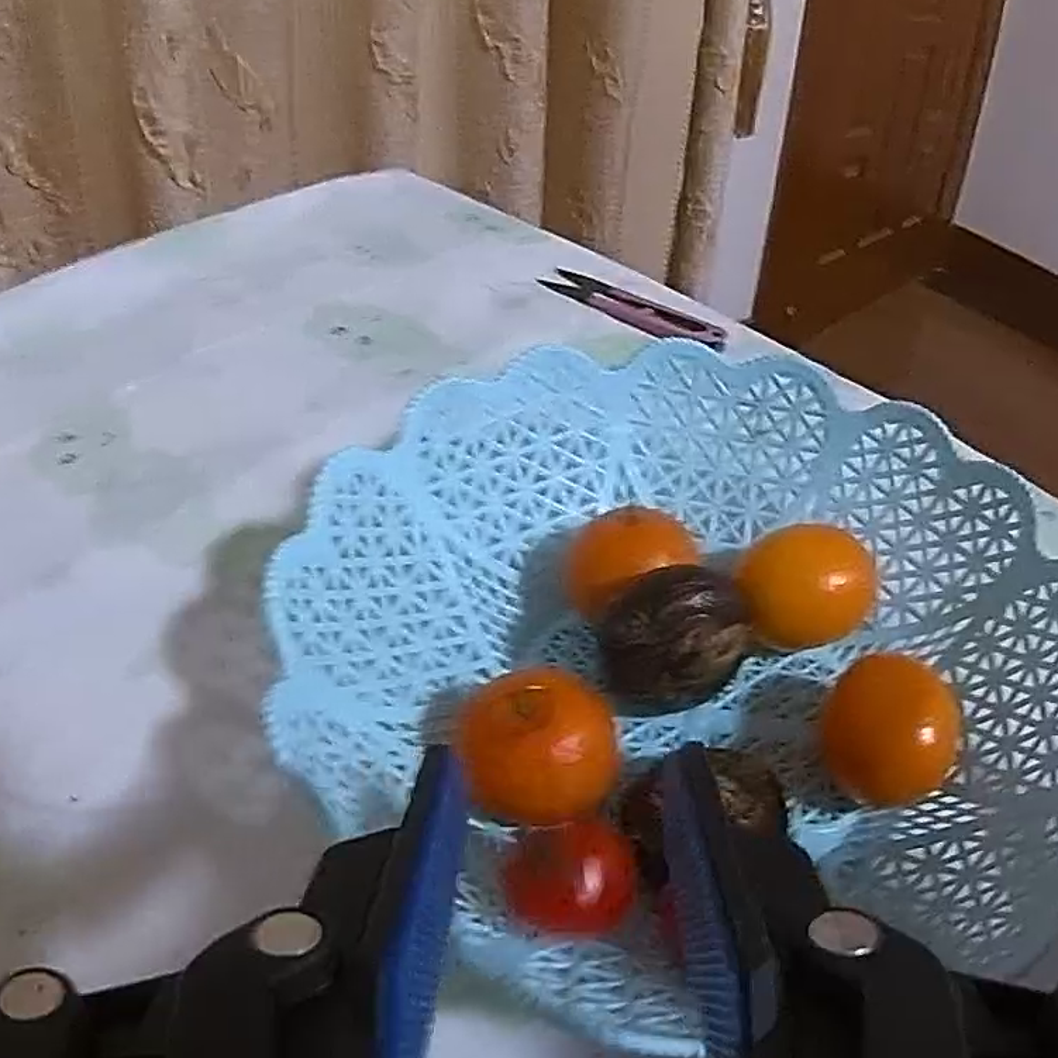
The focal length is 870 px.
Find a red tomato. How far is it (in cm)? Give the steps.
Pixel: (571, 876)
Edge pixels: (501, 898), (637, 866)
Span in the image = sqrt((637 - 501)**2 + (898 - 866)**2) = 140 px
Physical span ~ 2.9 cm
Depth = focal length * physical span / span in the image = 870 * 2.9 / 140 = 18.0 cm
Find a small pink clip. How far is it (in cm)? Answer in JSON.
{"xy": [638, 310], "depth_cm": 39.4}
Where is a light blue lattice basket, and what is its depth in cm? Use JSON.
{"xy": [998, 521], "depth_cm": 23.4}
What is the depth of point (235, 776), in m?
0.211
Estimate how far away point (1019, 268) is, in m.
2.083
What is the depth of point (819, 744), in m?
0.210
